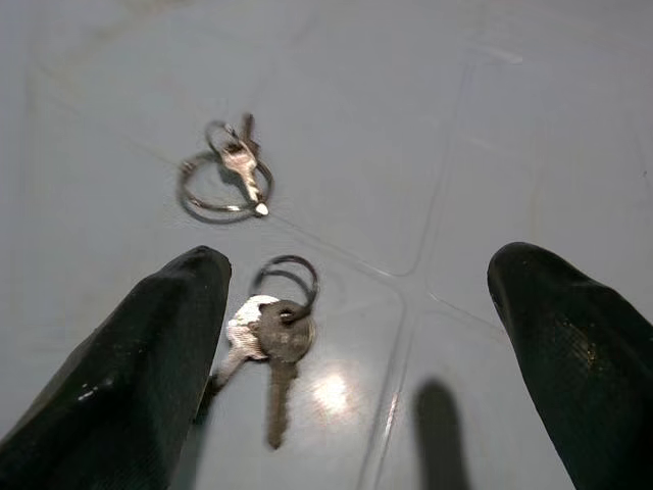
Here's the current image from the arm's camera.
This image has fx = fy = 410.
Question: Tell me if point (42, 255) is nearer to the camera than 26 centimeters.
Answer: yes

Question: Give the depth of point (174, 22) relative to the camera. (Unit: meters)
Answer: 0.268 meters

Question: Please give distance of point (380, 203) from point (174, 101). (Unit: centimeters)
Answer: 12.3 centimeters

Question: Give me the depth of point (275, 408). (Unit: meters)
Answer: 0.131 meters

